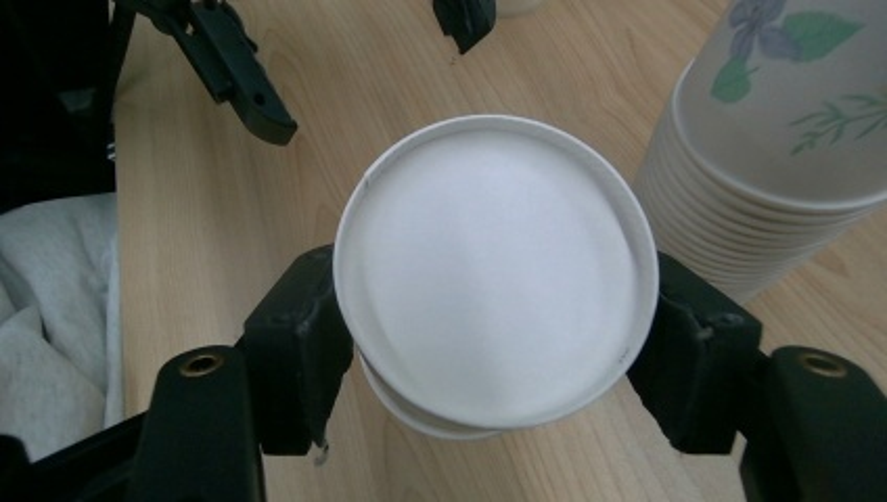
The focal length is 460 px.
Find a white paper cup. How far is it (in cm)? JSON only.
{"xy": [496, 277], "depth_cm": 7.7}
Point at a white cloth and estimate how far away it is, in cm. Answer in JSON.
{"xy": [59, 298], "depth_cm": 26.7}
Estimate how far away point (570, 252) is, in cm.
7.8
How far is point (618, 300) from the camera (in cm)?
7.6
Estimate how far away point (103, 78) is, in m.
0.33
